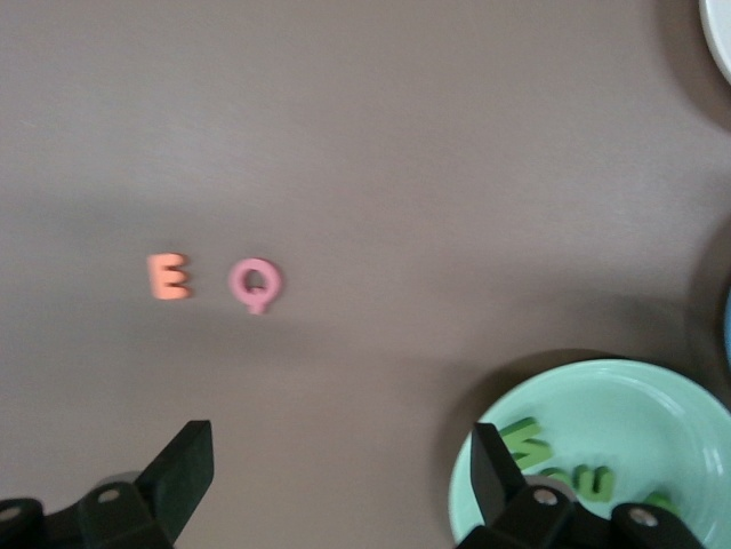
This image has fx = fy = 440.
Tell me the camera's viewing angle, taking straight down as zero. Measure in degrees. Roughly 9 degrees.
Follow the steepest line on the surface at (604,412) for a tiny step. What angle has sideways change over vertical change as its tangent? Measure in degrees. Roughly 88 degrees.
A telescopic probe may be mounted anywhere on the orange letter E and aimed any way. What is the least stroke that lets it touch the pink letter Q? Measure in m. Roughly 0.03 m.
